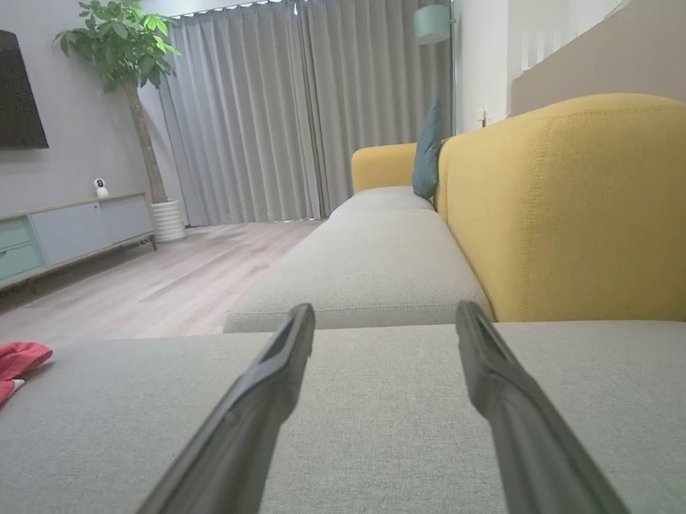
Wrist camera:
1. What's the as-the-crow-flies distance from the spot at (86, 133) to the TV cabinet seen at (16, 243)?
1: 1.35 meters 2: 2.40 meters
1
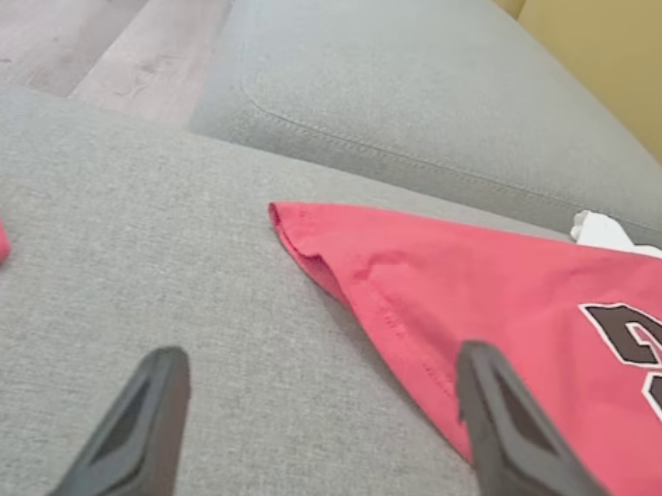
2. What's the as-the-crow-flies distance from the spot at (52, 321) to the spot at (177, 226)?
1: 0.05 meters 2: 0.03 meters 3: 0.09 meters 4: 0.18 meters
3
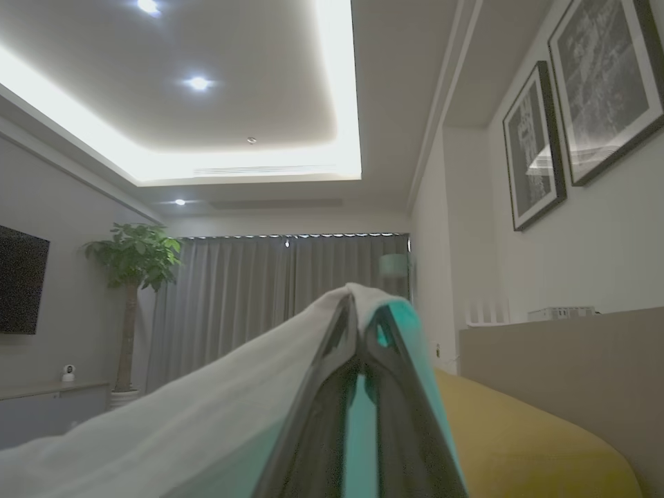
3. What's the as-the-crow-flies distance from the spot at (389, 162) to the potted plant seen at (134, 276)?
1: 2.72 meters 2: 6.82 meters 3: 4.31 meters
1
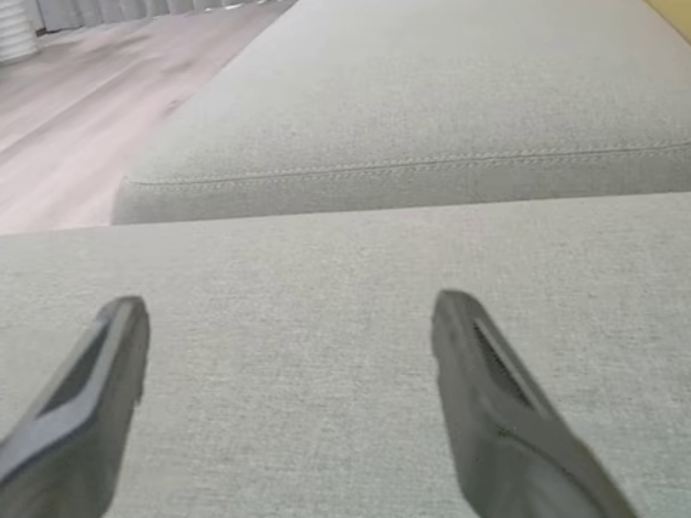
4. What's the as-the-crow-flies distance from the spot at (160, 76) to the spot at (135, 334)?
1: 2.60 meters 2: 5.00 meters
1
